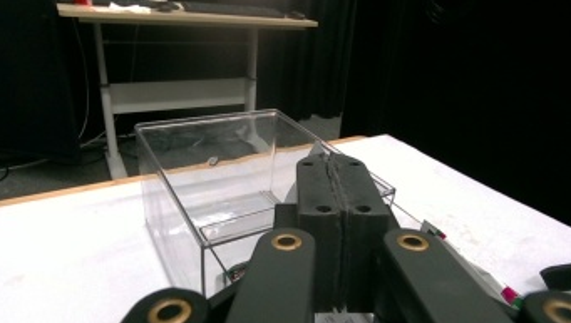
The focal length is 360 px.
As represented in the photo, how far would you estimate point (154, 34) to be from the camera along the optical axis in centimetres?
167.9

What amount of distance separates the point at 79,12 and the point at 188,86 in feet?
2.320

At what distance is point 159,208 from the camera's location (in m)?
0.297

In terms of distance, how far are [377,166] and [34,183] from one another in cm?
150.8

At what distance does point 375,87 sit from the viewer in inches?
56.87

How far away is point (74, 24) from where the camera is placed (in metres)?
1.514

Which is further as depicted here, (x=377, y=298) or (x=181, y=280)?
(x=181, y=280)

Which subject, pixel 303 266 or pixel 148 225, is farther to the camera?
pixel 148 225

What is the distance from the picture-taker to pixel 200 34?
1783 mm

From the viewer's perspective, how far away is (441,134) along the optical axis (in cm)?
129.7

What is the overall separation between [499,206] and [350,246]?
19.48 inches

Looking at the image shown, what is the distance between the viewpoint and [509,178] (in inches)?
42.83

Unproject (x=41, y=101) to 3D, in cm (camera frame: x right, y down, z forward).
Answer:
(-91.6, -22.6, 137.0)

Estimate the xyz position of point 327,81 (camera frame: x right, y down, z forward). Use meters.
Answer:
(0.278, -0.532, 2.408)

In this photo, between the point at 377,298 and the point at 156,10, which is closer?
the point at 377,298

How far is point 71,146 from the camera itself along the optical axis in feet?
4.779

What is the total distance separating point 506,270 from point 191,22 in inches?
51.38

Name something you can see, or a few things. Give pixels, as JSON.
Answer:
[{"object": "clear box", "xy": [211, 181]}]
